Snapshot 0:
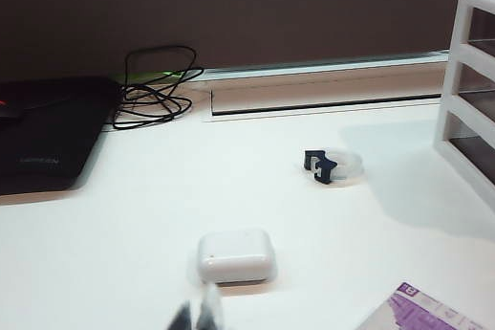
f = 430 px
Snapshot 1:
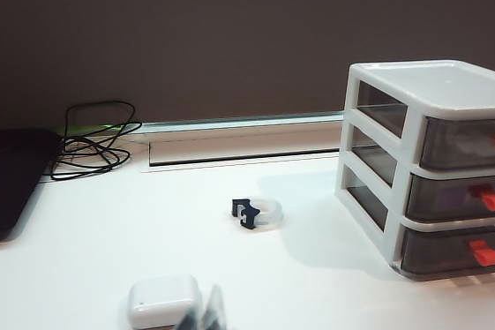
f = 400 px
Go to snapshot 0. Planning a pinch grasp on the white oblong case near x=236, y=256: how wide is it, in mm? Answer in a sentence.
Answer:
The physical width of the white oblong case near x=236, y=256 comes out to 39mm.
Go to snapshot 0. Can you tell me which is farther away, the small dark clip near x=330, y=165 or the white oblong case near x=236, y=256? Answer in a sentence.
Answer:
When the small dark clip near x=330, y=165 and the white oblong case near x=236, y=256 are compared by camera distance, the farther is the small dark clip.
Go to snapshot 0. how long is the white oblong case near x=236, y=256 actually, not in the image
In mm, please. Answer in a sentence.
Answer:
Tip to tip, the white oblong case near x=236, y=256 measures about 55mm.
